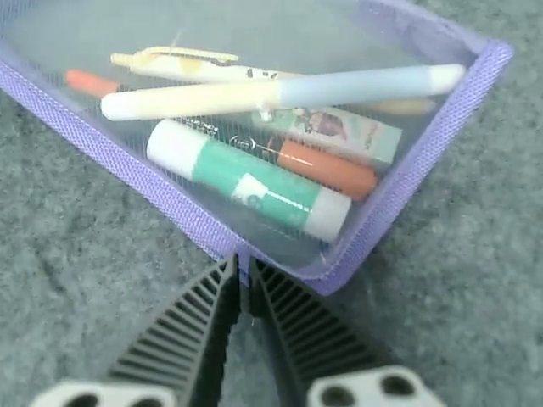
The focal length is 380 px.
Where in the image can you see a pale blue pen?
[280,89]

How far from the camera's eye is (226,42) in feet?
0.60

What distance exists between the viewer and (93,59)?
18.2cm

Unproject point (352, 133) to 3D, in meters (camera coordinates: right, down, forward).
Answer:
(0.032, -0.028, 0.150)

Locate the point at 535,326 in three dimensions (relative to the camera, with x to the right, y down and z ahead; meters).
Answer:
(0.103, 0.048, 0.148)

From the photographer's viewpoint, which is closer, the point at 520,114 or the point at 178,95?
the point at 178,95

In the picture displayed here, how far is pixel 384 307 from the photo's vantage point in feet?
0.50

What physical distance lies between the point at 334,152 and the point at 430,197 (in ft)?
0.16

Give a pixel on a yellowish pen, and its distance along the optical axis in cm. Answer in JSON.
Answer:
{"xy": [173, 58], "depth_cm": 17.8}

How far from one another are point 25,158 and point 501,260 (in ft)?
0.68

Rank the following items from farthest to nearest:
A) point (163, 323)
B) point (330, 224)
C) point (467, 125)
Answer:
point (467, 125)
point (330, 224)
point (163, 323)

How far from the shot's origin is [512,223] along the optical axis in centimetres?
15.9

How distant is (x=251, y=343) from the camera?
14.8 centimetres

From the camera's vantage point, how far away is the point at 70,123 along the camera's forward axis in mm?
149

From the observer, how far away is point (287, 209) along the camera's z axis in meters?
0.14

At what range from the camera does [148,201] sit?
0.16 meters

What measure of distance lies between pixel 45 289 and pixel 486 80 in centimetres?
19.5

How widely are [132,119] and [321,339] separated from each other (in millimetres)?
114

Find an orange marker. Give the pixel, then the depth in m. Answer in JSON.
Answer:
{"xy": [327, 168], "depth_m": 0.150}
